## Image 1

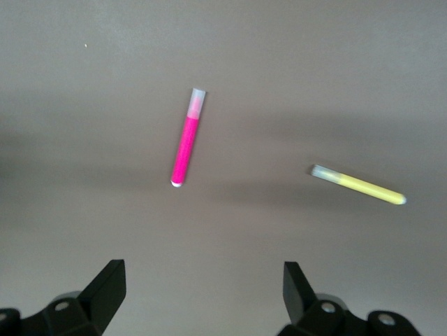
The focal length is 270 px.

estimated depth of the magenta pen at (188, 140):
13.7 inches
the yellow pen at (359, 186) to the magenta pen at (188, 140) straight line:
9.3 inches
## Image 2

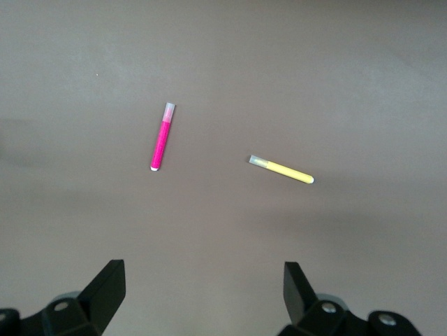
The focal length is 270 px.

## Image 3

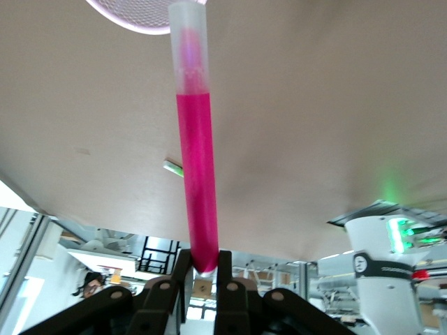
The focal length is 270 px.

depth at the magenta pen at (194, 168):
5.0 inches
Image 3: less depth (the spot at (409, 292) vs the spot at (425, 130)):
the spot at (425, 130)
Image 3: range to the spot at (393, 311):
22.8 inches
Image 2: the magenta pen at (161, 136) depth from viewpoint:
20.2 inches
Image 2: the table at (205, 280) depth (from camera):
22.9 inches
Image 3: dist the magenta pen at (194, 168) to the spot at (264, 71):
9.4 inches
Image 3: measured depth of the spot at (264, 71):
12.8 inches
